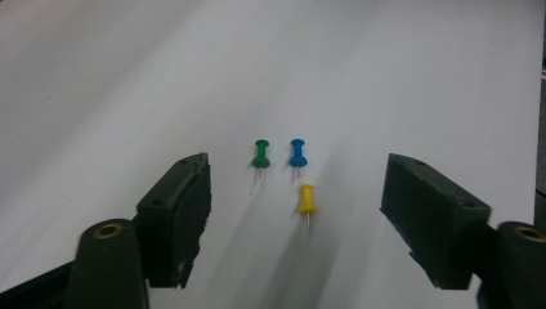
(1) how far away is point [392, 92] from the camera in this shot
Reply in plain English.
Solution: Around 16.8 cm.
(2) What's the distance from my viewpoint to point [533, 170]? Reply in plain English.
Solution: Depth: 14.9 cm.
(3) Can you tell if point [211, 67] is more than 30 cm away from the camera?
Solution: no
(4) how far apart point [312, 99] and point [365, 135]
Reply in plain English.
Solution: The distance is about 3.6 cm.
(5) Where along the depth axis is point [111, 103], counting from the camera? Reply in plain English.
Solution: 15.7 cm from the camera.
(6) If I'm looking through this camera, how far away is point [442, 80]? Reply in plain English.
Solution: Its depth is about 17.4 cm.
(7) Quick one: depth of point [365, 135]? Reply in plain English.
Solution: It's roughly 15.5 cm from the lens.
